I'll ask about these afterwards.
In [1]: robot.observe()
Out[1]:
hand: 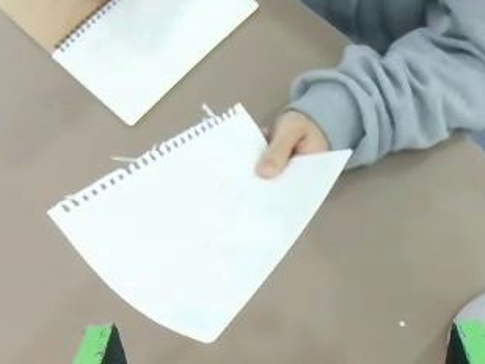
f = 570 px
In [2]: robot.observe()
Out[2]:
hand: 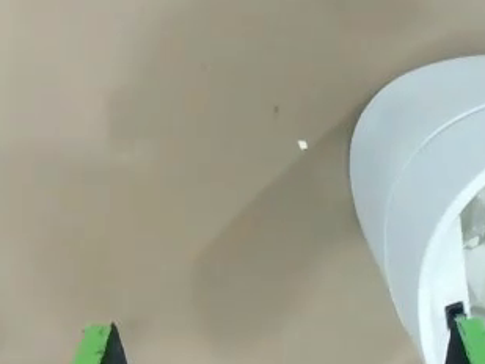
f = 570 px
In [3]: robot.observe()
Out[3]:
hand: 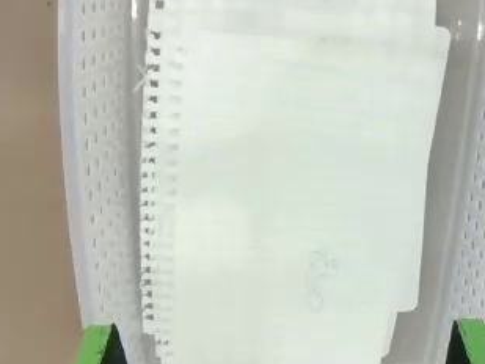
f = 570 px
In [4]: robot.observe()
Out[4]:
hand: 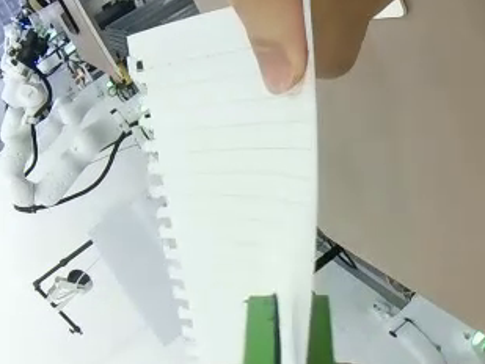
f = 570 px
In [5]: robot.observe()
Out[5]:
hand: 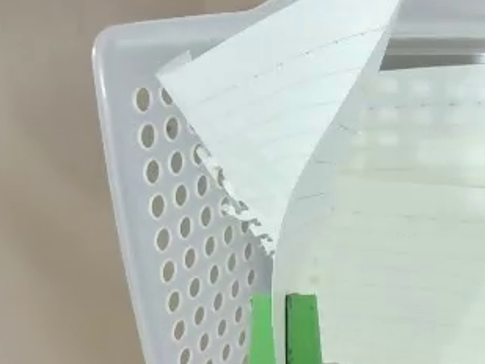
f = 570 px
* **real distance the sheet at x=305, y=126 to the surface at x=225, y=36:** 0.04 meters
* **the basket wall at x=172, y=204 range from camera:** 0.20 meters
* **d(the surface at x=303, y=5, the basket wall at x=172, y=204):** 0.10 meters
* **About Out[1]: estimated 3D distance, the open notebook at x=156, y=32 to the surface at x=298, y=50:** 0.17 meters
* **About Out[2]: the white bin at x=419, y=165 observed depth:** 0.20 meters
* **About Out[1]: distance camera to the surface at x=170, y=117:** 0.61 meters
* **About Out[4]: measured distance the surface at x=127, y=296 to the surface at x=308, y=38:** 2.44 meters
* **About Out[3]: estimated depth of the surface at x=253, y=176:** 0.31 meters
